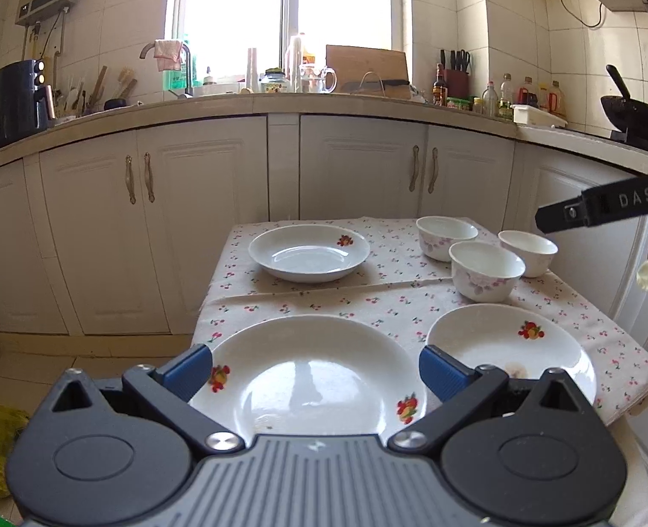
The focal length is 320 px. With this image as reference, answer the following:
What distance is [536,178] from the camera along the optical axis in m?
0.87

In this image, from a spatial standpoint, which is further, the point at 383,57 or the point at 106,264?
the point at 383,57

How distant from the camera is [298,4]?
3.597 ft

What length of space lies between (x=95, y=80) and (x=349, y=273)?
139.6 cm

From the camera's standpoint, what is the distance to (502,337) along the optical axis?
0.31m

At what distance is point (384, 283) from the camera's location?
1.397 feet

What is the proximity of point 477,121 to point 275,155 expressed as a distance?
62.5cm

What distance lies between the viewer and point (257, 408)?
238 millimetres

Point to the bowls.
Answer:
(487, 269)

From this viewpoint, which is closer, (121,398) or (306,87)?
(121,398)

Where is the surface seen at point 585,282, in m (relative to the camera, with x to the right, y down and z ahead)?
(0.764, 0.050, 0.696)

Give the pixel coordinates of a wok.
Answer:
[632, 111]

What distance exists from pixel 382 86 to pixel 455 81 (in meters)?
0.36

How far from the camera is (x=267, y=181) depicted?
85.9 centimetres

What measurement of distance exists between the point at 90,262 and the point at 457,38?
5.997 feet

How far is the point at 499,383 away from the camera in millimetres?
82

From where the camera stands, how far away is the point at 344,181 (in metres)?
0.90

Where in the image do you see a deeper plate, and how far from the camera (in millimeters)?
[309,252], 532 millimeters

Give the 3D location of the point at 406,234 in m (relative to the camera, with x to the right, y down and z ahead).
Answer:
(0.165, -0.058, 0.621)

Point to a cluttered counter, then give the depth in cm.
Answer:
[320,98], 74.4 cm

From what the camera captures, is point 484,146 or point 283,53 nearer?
point 484,146

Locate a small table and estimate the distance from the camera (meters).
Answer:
[312, 301], 0.397 meters
